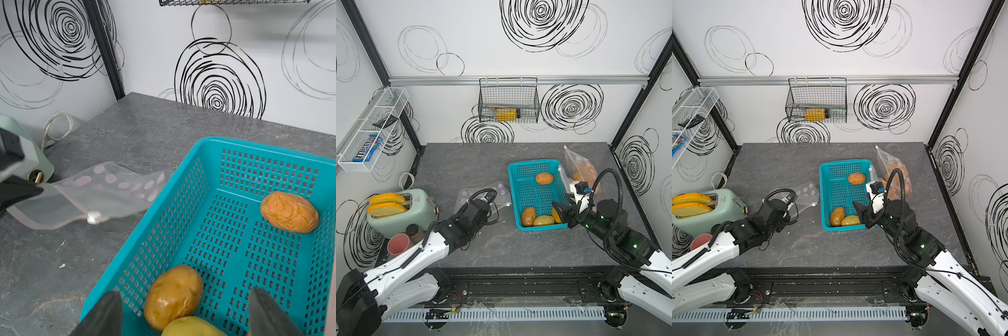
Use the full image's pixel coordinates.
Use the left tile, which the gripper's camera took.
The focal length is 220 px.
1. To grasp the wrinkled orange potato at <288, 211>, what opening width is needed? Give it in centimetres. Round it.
6 cm or so.
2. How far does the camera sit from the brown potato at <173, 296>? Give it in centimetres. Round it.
Estimated at 29 cm.
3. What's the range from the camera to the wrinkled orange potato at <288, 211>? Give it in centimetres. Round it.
36 cm or so.
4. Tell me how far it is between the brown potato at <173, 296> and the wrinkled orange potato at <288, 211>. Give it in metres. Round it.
Approximately 0.22 m.
